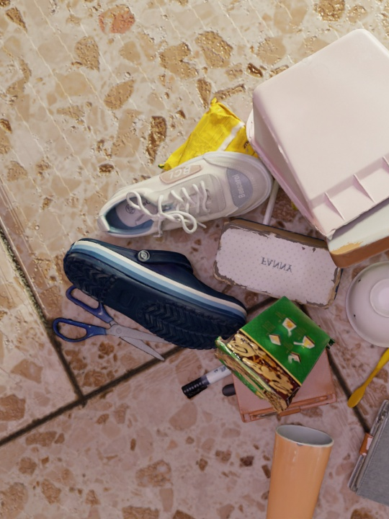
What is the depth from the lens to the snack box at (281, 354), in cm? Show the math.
Edges: (217, 337), (290, 405)
Real size parallel to the image plane ≈ 12.3 cm
Size in the image = √((290 − 217)² + (405 − 337)²) = 100 px
Focal length ≈ 660 px
Distance from the camera = focal length × real size / size in the image = 660 × 12.3 / 100 = 81.2 cm
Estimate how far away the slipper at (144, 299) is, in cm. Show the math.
Edges: (76, 241), (235, 332)
Real size parallel to the image plane ≈ 24.7 cm
Size in the image = √((235 − 76)² + (332 − 241)²) = 183 px
Distance from the camera = focal length × real size / size in the image = 660 × 24.7 / 183 = 89.1 cm
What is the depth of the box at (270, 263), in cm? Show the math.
Edges: (218, 247), (340, 279)
Real size parallel to the image plane ≈ 16.9 cm
Size in the image = √((340 − 218)² + (279 − 247)²) = 126 px
Distance from the camera = focal length × real size / size in the image = 660 × 16.9 / 126 = 88.5 cm
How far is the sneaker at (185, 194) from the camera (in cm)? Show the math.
Edges: (100, 226), (266, 168)
Real size parallel to the image plane ≈ 22.8 cm
Size in the image = √((266 − 100)² + (226 − 168)²) = 176 px
Distance from the camera = focal length × real size / size in the image = 660 × 22.8 / 176 = 85.5 cm
